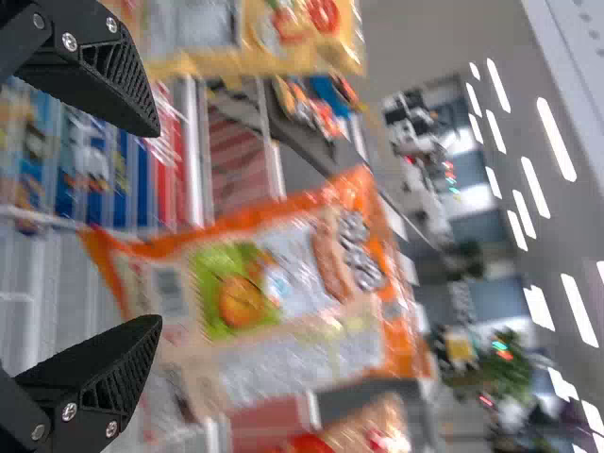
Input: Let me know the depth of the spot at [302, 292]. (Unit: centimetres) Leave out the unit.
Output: 24.6
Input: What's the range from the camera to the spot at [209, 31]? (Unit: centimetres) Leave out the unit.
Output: 35.8
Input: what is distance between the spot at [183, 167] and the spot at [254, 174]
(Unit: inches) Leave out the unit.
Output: 3.2
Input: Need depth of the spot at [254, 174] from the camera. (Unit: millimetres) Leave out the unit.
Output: 400
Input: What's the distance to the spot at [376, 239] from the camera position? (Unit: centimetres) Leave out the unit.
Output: 26.2
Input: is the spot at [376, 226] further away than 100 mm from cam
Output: Yes.
